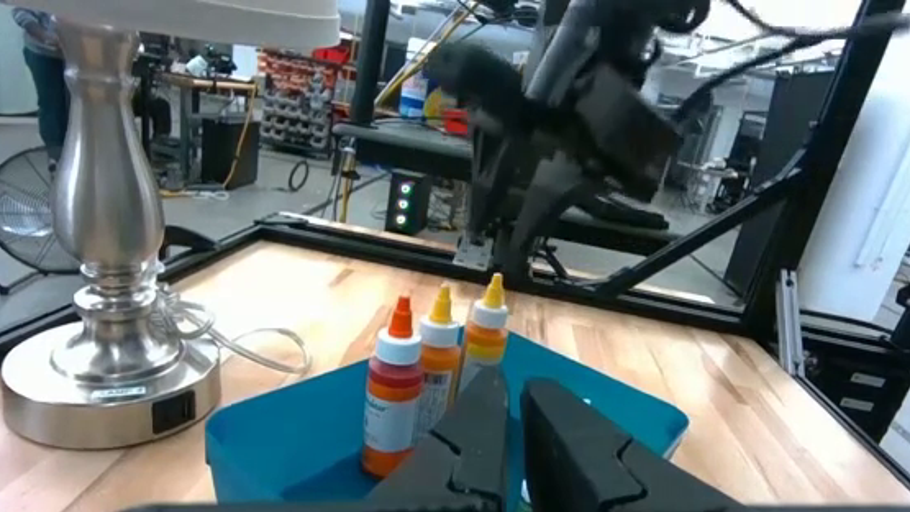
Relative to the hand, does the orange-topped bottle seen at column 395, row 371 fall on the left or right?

left

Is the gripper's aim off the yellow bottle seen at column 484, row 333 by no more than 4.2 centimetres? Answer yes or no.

no

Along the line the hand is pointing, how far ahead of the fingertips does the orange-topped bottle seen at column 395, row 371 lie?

0.200 metres

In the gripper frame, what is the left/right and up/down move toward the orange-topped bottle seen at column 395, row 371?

left: 0.058 metres, down: 0.099 metres

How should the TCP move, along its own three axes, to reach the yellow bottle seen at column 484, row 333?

left: 0.002 metres, down: 0.101 metres, forward: 0.262 metres

